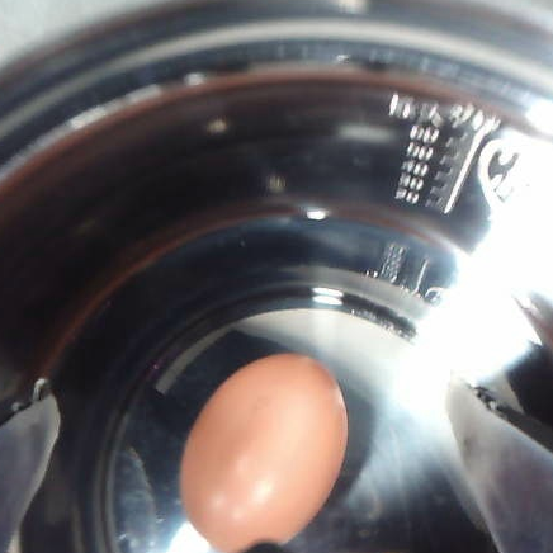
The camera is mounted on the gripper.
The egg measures 4.2 cm across.
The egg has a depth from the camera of 14.8 cm.
